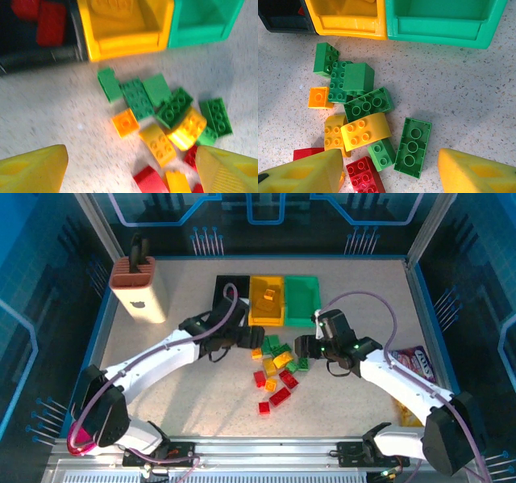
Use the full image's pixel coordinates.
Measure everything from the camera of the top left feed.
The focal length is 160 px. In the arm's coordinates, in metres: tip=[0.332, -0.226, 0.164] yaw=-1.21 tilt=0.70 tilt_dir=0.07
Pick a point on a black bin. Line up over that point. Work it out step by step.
Black bin: pixel (36, 60)
Spot straight below the gripper: (108, 137)
Offset right in the picture ≈ -0.098 m
Offset up in the picture ≈ 0.099 m
Picture right, in the arm's axes = (cos(yaw), sin(yaw)) = (cos(-1.21), sin(-1.21)) = (0.353, -0.936)
Picture up, in the arm's axes = (-sin(yaw), cos(yaw)) = (0.936, 0.353)
Move = offset right × picture right + offset up × picture up = -0.098 × (0.353, -0.936) + 0.099 × (0.936, 0.353) = (0.058, 0.127) m
Target = tip + move = (0.332, -0.226) + (0.058, 0.127) = (0.390, -0.099) m
Length of the move = √(0.058² + 0.127²) = 0.140 m
Already lined up (within 0.02 m)? 0.140 ≥ 0.02, so no
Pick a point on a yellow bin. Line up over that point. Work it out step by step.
Yellow bin: pixel (125, 38)
Spot straight below the gripper: (108, 137)
Offset right in the picture ≈ 0.015 m
Offset up in the picture ≈ 0.136 m
Picture right, in the arm's axes = (cos(yaw), sin(yaw)) = (cos(-1.21), sin(-1.21)) = (0.353, -0.936)
Picture up, in the arm's axes = (-sin(yaw), cos(yaw)) = (0.936, 0.353)
Move = offset right × picture right + offset up × picture up = 0.015 × (0.353, -0.936) + 0.136 × (0.936, 0.353) = (0.133, 0.034) m
Target = tip + move = (0.332, -0.226) + (0.133, 0.034) = (0.465, -0.192) m
Length of the move = √(0.133² + 0.034²) = 0.137 m
Already lined up (within 0.02 m)? 0.137 ≥ 0.02, so no
